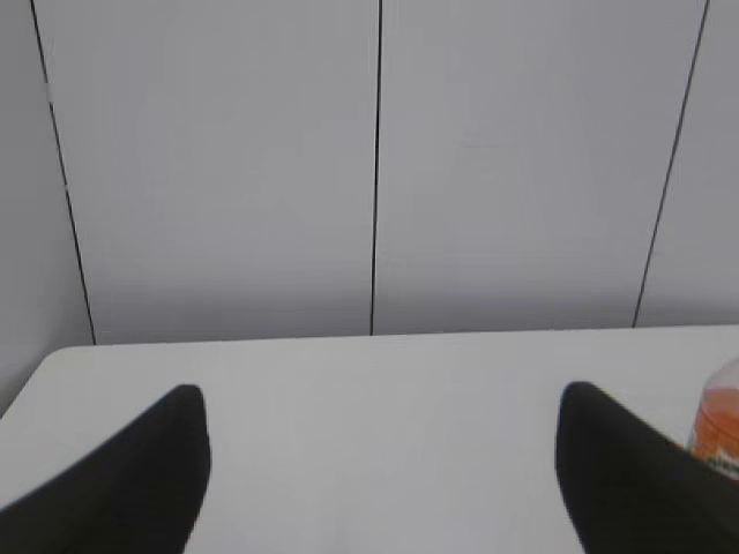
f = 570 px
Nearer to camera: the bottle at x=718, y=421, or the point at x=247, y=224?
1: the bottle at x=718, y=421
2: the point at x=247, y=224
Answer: 1: the bottle at x=718, y=421
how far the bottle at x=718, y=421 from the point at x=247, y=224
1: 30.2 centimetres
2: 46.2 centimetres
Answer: 2: 46.2 centimetres
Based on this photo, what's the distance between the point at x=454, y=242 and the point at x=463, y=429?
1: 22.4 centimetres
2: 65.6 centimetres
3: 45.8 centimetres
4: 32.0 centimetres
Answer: 1: 22.4 centimetres
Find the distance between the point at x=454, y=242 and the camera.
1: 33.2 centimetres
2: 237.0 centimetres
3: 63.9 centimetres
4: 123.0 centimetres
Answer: 3: 63.9 centimetres
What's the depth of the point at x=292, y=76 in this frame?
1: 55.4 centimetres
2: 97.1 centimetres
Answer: 1: 55.4 centimetres
